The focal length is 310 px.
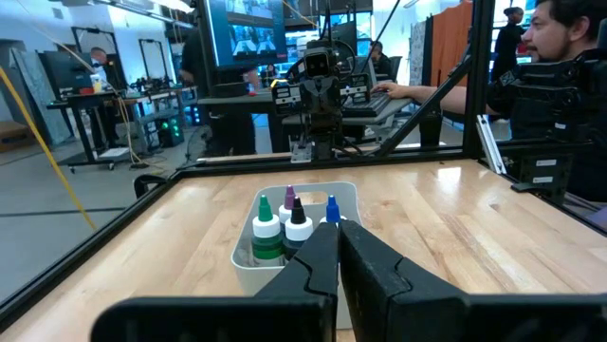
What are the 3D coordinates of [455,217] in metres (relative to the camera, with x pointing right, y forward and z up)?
(0.240, 0.491, -0.068)

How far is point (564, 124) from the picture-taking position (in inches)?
29.86

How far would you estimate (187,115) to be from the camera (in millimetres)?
5247

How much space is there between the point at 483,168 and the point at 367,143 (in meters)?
0.32

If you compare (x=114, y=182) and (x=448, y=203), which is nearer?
(x=448, y=203)

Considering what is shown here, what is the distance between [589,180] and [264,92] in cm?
110.7

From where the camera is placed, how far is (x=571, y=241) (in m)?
0.40

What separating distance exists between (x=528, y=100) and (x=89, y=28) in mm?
5894

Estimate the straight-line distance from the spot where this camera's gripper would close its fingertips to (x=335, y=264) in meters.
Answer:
0.04

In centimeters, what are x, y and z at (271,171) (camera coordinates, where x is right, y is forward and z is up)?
(-8.7, 78.0, 0.8)

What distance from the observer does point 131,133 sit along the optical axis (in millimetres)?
4659

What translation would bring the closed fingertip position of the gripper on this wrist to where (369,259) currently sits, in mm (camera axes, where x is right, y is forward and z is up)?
(5, -36, -1)

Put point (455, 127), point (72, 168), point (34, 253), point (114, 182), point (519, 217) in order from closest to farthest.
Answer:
point (519, 217), point (455, 127), point (34, 253), point (114, 182), point (72, 168)

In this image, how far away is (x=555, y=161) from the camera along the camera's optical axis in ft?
2.48

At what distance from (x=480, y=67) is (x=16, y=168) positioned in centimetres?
594.6

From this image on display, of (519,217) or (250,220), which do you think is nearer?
(250,220)

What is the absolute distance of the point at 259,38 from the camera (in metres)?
1.51

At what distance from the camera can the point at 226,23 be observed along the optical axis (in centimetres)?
126.4

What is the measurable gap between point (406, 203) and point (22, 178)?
5129 mm

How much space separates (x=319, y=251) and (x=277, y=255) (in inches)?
9.59

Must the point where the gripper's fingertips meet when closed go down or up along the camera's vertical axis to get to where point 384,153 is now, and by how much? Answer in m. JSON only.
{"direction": "up", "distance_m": 0.073}

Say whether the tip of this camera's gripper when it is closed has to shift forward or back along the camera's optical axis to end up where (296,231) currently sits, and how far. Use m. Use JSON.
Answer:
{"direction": "forward", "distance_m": 0.186}

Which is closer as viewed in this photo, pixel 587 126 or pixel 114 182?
pixel 587 126

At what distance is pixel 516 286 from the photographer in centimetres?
33.5

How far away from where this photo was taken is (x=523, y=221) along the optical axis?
0.46 metres

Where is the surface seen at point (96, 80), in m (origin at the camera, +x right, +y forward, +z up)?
(-2.699, 3.915, 1.213)

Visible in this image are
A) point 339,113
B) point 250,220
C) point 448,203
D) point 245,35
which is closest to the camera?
point 250,220
